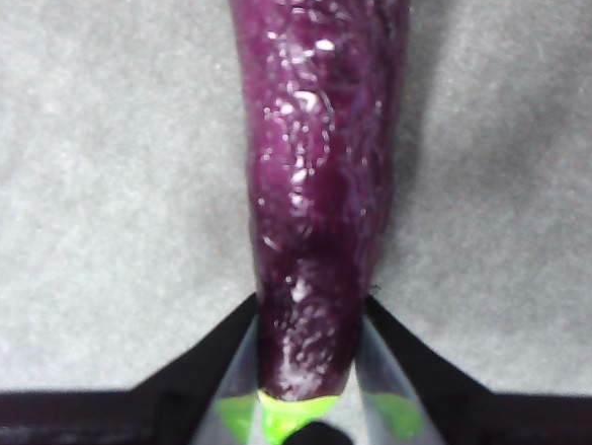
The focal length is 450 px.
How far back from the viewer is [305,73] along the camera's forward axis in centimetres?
8.7

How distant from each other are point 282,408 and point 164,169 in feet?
0.257

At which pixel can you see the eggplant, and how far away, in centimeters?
[318,175], 9.3 centimeters

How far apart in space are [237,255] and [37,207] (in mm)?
69

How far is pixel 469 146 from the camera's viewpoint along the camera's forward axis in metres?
0.127

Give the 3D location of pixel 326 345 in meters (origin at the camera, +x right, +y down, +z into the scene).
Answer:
(0.007, 0.029, 0.109)

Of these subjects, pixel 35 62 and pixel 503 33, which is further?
pixel 35 62

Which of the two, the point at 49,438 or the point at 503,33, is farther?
the point at 503,33

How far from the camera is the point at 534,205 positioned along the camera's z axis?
0.419ft

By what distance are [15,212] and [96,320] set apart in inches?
1.78

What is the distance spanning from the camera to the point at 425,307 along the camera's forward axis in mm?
141

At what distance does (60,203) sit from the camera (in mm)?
153

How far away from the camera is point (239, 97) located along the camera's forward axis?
5.25 inches

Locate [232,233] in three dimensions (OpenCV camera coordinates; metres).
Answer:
(-0.020, 0.004, 0.145)

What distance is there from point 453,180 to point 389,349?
0.057m

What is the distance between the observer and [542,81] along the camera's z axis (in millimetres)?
120

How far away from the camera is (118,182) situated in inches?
5.79

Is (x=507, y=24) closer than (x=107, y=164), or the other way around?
(x=507, y=24)
